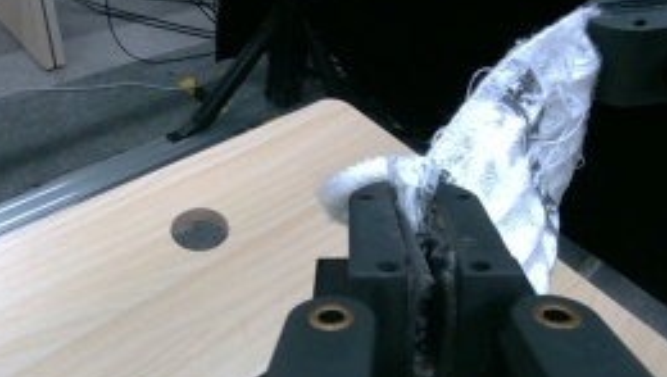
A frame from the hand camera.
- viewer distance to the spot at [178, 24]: 75.8 inches.
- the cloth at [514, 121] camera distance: 5.2 inches.
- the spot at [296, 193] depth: 21.5 inches.
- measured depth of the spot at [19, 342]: 15.7 inches.
